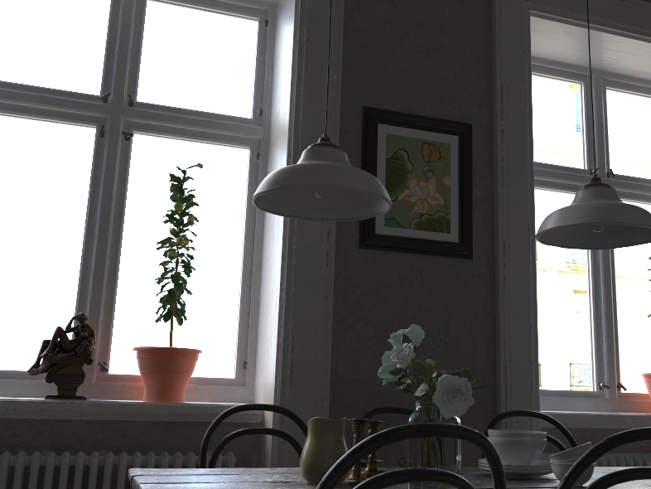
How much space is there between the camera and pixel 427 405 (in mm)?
1794

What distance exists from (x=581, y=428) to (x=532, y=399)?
1.66 ft

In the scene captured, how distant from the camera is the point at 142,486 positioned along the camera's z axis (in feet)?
5.94

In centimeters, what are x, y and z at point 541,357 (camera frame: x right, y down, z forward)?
(228, 119, 768)

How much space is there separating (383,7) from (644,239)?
5.25 feet

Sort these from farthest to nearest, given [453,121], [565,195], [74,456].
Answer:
1. [565,195]
2. [453,121]
3. [74,456]

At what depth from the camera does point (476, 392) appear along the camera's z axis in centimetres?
305

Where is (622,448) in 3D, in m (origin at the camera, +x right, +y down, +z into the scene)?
(1.41, 0.97, 3.46)

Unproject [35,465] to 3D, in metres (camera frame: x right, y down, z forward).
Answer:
(-1.01, 0.77, 2.61)

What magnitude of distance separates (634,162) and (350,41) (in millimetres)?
6431

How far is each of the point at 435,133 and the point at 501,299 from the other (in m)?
0.78

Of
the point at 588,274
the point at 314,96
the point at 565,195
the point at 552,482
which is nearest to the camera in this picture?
the point at 552,482

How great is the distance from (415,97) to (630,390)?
6.01 metres

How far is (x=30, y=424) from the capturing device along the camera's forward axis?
8.96 feet

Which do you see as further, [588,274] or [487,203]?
[588,274]

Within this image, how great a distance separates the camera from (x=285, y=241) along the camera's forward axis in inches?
115

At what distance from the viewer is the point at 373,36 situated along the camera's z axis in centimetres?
320

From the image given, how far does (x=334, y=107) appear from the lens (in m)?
3.05

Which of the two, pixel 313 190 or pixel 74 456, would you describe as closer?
pixel 313 190

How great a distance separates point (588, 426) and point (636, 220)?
1649 millimetres

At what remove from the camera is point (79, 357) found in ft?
9.21

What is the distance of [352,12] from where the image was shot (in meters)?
3.19

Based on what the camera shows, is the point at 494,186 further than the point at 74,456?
Yes
